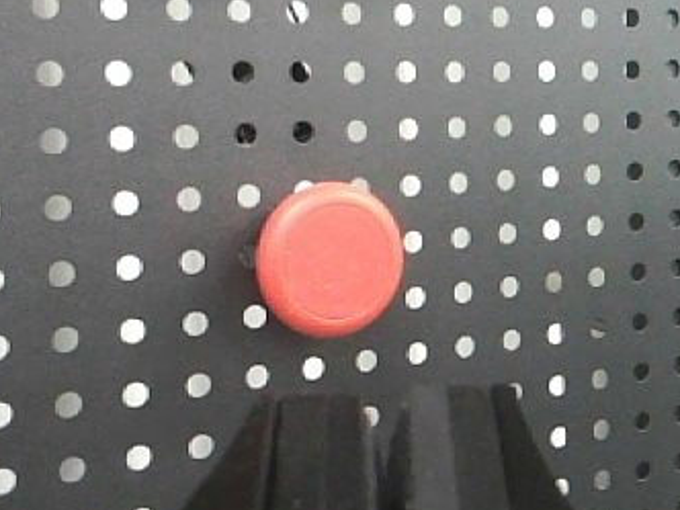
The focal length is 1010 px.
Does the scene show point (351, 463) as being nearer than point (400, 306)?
Yes

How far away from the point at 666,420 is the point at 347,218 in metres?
0.147

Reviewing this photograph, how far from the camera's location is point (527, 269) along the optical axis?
0.304 meters

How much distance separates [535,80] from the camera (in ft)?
0.972

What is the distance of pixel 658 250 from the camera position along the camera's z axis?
323 millimetres

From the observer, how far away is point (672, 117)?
0.323 meters

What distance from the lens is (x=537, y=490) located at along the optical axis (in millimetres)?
93

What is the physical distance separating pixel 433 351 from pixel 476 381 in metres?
0.018

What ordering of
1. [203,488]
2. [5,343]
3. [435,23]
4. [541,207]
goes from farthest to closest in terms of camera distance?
1. [541,207]
2. [435,23]
3. [5,343]
4. [203,488]

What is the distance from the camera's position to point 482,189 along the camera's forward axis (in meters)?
0.294

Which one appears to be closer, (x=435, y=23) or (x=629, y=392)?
(x=435, y=23)

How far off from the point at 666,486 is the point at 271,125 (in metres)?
0.182

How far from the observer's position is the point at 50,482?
0.252 meters

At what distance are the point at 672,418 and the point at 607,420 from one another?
2.7 cm

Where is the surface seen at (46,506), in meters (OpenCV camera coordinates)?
(-0.071, 0.061, 0.252)

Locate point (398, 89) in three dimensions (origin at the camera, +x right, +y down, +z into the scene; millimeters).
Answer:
(16, -46, 279)

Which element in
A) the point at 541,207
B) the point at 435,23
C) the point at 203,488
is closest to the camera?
the point at 203,488

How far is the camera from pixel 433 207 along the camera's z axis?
0.944 feet

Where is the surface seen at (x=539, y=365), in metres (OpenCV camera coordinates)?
(0.061, 0.034, 0.310)

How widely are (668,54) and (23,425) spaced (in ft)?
0.716

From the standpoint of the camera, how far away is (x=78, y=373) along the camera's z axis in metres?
0.253

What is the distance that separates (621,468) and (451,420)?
0.243 m

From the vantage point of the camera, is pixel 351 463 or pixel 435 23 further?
pixel 435 23
